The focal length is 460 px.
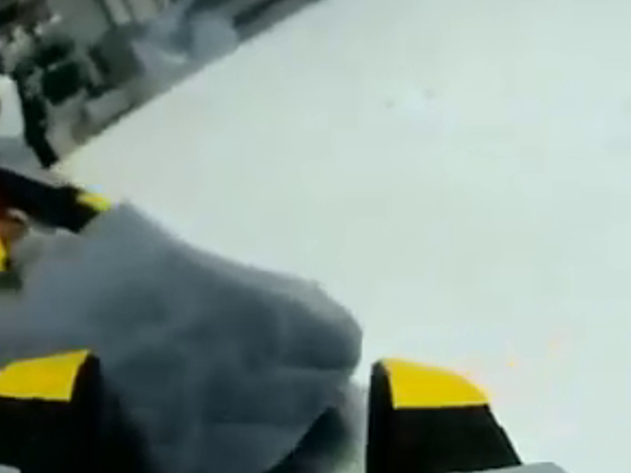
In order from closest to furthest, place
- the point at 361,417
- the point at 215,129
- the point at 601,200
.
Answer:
the point at 361,417
the point at 601,200
the point at 215,129

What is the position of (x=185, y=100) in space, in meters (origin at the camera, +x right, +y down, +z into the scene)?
(-0.180, -0.189, 0.603)

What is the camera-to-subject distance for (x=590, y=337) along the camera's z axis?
5.65 inches

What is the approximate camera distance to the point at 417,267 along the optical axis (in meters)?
0.208

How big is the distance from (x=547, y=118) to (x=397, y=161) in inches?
3.99

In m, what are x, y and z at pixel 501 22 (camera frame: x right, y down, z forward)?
(0.199, -0.200, 0.402)

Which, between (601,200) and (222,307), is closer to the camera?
(222,307)

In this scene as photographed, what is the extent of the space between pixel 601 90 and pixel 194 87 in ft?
1.827

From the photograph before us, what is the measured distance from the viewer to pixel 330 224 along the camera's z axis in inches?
10.15

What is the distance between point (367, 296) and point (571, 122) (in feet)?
0.533

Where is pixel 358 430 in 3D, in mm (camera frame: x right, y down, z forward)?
(18, 69, 153)

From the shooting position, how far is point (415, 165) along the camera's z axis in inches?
10.75

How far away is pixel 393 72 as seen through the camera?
0.404 metres

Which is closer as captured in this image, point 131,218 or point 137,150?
point 131,218

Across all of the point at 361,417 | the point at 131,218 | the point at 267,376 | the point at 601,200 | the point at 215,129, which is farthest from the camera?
the point at 215,129

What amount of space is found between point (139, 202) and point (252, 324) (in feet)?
0.914

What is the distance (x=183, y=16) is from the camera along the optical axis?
2039 millimetres

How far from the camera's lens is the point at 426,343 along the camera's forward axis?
0.571 feet

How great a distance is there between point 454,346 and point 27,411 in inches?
5.64

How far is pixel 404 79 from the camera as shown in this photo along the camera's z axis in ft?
1.250

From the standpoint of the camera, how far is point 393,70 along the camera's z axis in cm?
40.7

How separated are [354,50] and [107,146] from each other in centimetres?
35.1
